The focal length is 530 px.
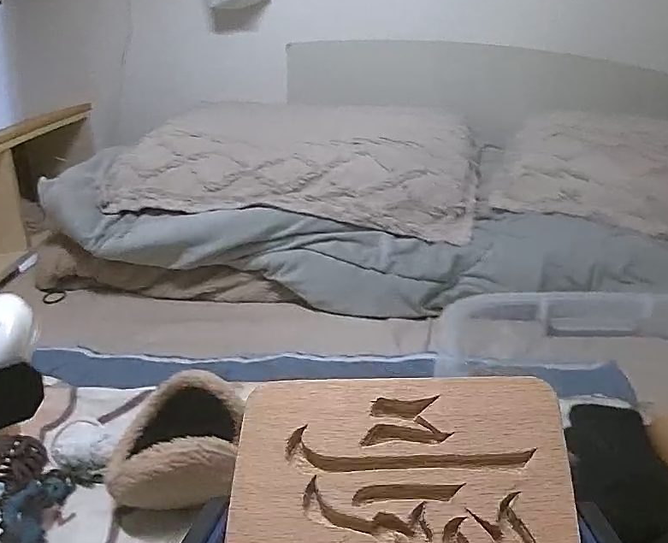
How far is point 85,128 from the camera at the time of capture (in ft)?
4.286

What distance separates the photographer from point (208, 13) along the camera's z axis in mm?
1164

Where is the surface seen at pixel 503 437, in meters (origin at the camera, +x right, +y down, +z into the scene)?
(0.037, 0.036, 0.108)

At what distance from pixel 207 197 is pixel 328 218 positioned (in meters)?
0.220

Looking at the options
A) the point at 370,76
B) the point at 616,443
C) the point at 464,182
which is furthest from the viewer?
the point at 370,76

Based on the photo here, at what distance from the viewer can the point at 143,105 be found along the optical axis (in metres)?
1.280

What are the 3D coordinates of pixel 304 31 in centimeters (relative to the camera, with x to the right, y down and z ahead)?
(-8.3, -56.3, 115.4)

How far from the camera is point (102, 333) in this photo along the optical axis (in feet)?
2.712

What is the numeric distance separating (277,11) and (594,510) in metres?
1.256

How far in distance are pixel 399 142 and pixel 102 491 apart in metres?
0.689

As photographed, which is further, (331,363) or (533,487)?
(331,363)

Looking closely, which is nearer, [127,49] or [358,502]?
[358,502]

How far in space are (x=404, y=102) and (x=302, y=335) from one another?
2.135ft

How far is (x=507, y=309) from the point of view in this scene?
417 millimetres

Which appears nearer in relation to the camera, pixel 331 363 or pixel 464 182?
pixel 331 363

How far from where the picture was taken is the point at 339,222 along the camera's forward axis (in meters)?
0.845

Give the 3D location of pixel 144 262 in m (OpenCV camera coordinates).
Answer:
(-0.333, -0.025, 0.899)

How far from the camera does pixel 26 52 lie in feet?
4.083

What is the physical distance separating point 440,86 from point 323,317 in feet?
2.091

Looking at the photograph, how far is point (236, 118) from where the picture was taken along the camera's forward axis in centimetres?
103.1

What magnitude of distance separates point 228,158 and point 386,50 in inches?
18.34

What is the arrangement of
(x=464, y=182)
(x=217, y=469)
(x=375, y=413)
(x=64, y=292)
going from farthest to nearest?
(x=64, y=292) → (x=464, y=182) → (x=217, y=469) → (x=375, y=413)

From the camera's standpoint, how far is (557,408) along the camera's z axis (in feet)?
0.368
